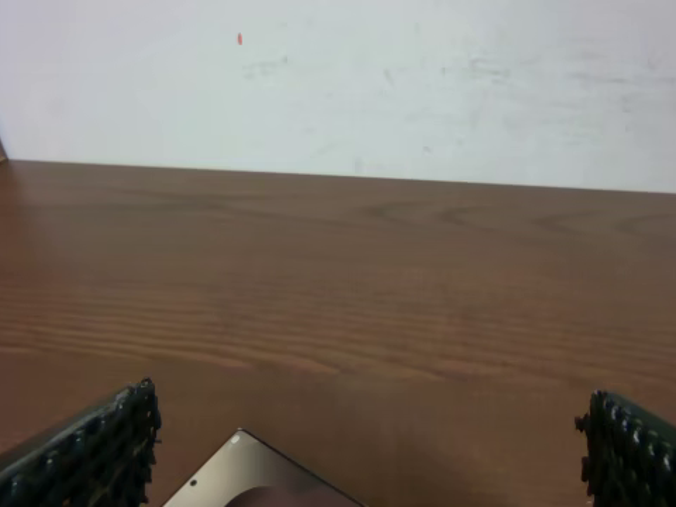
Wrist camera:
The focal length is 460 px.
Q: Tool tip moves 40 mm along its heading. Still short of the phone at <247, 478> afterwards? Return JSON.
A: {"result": true}
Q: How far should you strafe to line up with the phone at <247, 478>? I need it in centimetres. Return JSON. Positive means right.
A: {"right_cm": -7.1}
